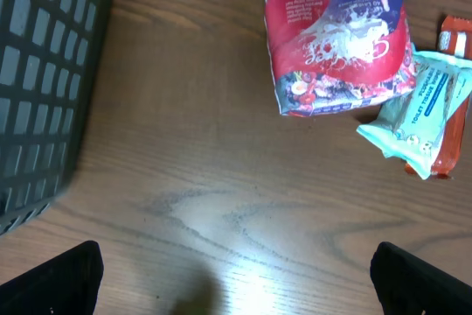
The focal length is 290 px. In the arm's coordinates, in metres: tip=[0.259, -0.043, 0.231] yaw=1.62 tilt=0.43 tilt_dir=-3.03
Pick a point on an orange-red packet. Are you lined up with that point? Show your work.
Orange-red packet: pixel (461, 38)
Spot straight below the gripper: (240, 179)
Gap right in the image ≈ 0.233 m
Gap up in the image ≈ 0.155 m
Image right, in the arm's axes = (cos(yaw), sin(yaw)) = (cos(1.62), sin(1.62)) = (-0.049, 0.999)
Image up, in the arm's axes = (-sin(yaw), cos(yaw)) = (-0.999, -0.049)
Move = gap right × image right + gap up × image up = 0.233 × (-0.049, 0.999) + 0.155 × (-0.999, -0.049) = (-0.166, 0.225) m
New position = tip + move = (0.259, -0.043) + (-0.166, 0.225) = (0.093, 0.182) m
Distance to move = √((-0.166)² + 0.225²) = 0.280 m
Lined up (within 0.02 m)? 0.280 ≥ 0.02, so no
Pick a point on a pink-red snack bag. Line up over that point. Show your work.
Pink-red snack bag: pixel (340, 43)
Spot straight below the gripper: (240, 179)
Gap right in the image ≈ 0.093 m
Gap up in the image ≈ 0.135 m
Image right, in the arm's axes = (cos(yaw), sin(yaw)) = (cos(1.62), sin(1.62)) = (-0.049, 0.999)
Image up, in the arm's axes = (-sin(yaw), cos(yaw)) = (-0.999, -0.049)
Move = gap right × image right + gap up × image up = 0.093 × (-0.049, 0.999) + 0.135 × (-0.999, -0.049) = (-0.139, 0.086) m
New position = tip + move = (0.259, -0.043) + (-0.139, 0.086) = (0.120, 0.043) m
Distance to move = √((-0.139)² + 0.086²) = 0.163 m
Lined up before moving (within 0.02 m)? 0.163 ≥ 0.02, so no
